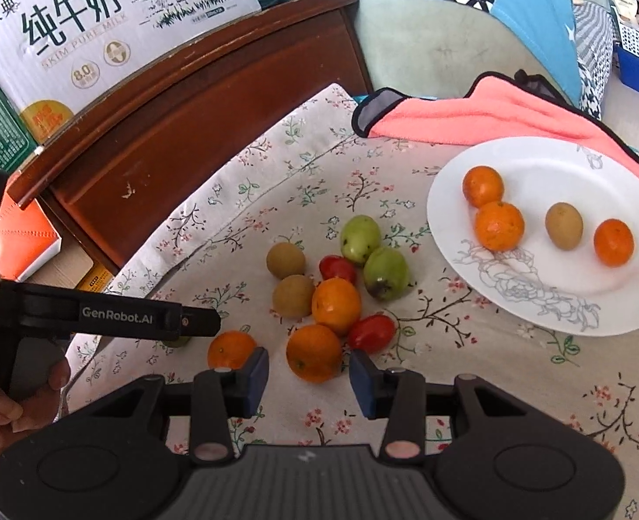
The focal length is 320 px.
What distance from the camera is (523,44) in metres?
0.253

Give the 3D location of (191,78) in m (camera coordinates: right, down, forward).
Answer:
(-0.133, -0.195, 0.289)

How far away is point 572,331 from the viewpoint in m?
0.127

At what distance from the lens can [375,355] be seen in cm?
17.8

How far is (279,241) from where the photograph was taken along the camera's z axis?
0.273 metres

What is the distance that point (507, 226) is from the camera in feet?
0.569

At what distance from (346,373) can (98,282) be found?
17.31 inches

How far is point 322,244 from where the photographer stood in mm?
254

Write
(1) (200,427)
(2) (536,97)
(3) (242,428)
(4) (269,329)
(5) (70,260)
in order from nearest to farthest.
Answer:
(1) (200,427) < (3) (242,428) < (4) (269,329) < (2) (536,97) < (5) (70,260)

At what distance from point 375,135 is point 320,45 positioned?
0.166 metres

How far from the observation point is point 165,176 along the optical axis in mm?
317

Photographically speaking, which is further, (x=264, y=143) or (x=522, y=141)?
(x=264, y=143)

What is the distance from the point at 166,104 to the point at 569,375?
15.57 inches

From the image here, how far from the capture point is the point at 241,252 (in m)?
0.281

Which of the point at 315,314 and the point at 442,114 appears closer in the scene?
the point at 315,314

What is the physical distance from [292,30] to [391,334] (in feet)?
1.249

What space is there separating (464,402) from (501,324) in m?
0.112

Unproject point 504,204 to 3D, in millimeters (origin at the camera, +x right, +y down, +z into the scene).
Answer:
(115, -36, 179)

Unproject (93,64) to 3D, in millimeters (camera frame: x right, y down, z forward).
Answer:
(-225, -205, 227)

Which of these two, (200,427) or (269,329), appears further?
(269,329)

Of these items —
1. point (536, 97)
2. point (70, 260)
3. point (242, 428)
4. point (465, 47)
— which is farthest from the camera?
point (70, 260)

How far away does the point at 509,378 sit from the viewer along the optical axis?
139 mm

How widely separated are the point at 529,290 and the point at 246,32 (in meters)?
0.359
